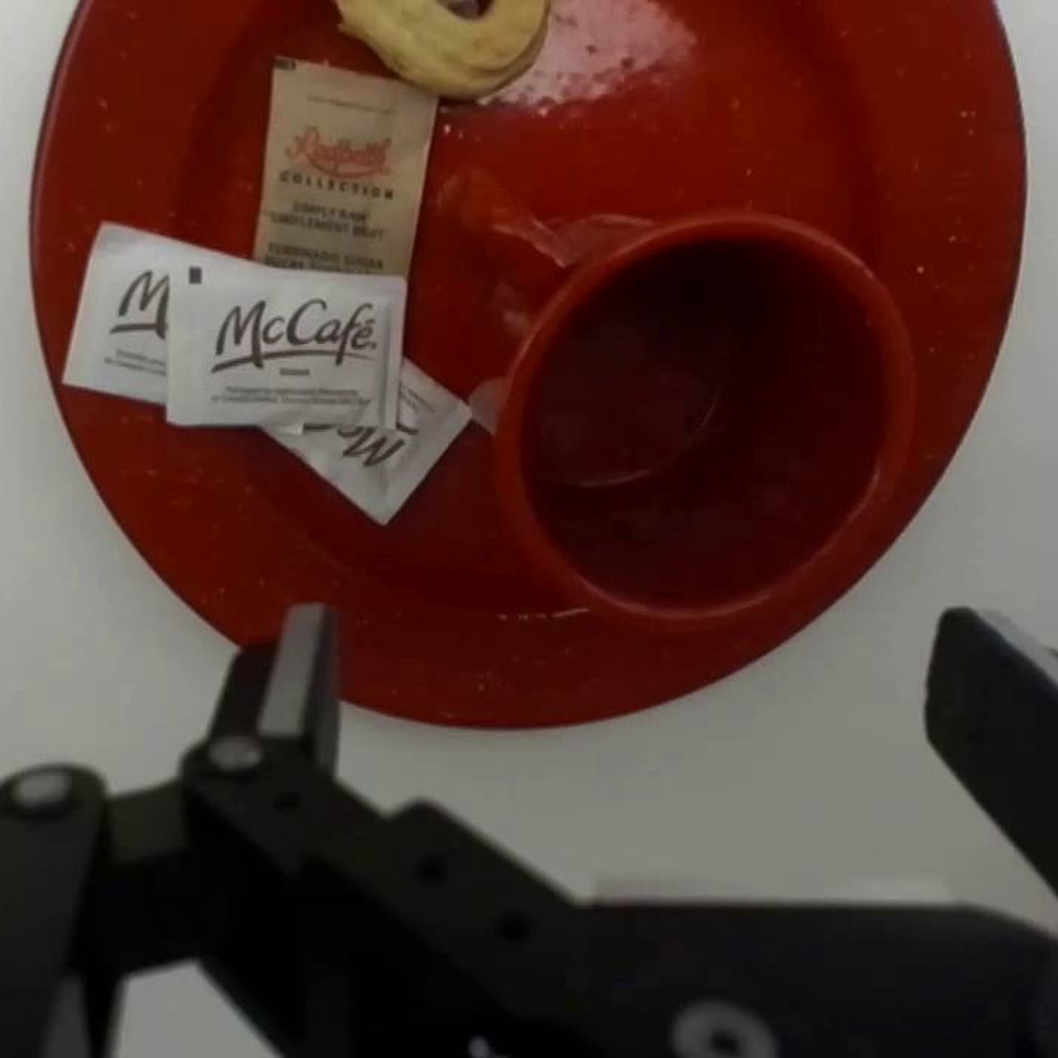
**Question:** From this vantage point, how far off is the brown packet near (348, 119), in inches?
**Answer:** ~10.8 in

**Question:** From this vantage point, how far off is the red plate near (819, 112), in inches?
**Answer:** ~11.3 in

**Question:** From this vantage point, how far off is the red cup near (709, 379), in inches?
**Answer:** ~12.3 in

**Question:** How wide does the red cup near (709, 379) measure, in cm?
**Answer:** ~9.2 cm

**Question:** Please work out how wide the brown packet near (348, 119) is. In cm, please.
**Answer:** ~4.1 cm

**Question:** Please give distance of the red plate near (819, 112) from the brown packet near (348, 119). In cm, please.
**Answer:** ~12.5 cm

